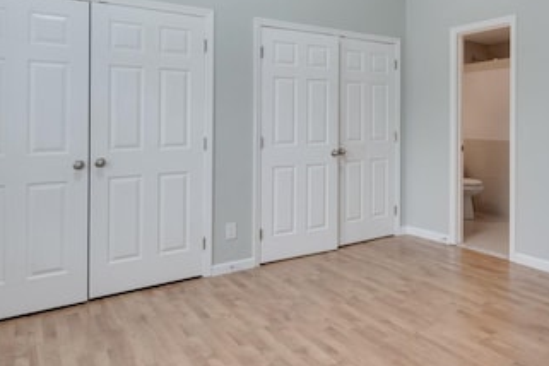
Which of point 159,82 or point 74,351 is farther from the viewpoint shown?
point 159,82

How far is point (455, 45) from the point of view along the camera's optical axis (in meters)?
4.23

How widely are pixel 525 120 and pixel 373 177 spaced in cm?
163

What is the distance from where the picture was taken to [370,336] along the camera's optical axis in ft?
9.16

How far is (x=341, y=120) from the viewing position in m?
4.50

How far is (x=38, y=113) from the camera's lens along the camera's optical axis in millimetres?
3356

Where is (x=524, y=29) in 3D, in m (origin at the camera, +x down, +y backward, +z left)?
(-1.26, -3.53, -2.07)

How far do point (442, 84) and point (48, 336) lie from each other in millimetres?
3622

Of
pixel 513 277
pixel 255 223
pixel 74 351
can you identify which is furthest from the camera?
pixel 255 223

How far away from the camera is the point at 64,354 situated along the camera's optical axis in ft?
9.56

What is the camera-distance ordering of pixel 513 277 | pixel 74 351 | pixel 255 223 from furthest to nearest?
pixel 255 223 > pixel 513 277 > pixel 74 351

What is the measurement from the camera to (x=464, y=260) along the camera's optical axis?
4019 millimetres

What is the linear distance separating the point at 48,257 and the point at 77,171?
22.1 inches

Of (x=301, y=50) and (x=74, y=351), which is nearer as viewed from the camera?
(x=74, y=351)

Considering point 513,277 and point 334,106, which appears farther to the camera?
point 334,106

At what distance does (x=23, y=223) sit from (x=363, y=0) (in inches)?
130

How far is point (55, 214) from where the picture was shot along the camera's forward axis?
3.50 metres

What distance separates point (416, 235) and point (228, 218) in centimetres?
201

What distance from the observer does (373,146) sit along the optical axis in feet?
15.5

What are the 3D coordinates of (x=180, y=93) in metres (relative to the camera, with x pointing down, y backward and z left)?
(-0.70, -3.77, 0.67)

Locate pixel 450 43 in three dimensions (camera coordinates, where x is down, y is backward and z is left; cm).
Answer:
(-134, -426, -170)

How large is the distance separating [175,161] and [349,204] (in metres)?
1.73

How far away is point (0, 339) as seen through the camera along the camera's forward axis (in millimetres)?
3186
